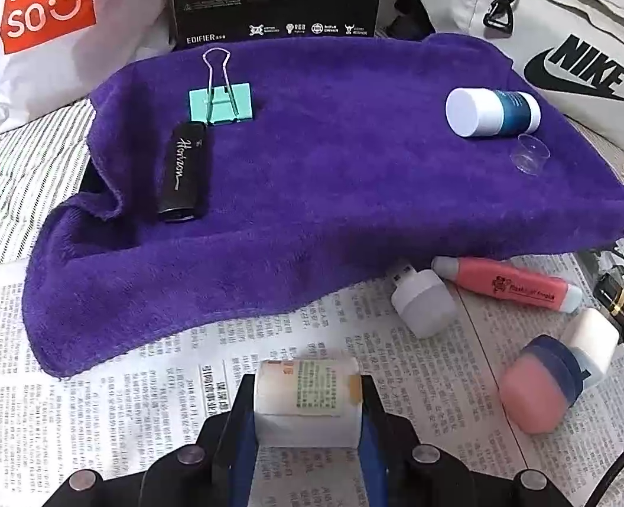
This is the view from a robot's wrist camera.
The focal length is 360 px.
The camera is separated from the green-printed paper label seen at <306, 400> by 95 millimetres.
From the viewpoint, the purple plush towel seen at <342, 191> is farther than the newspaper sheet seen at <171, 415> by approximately 70 millimetres.
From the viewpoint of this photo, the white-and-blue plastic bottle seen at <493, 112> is 218 millimetres away.
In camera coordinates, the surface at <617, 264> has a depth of 187 millimetres.
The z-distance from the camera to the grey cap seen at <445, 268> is 159 millimetres.
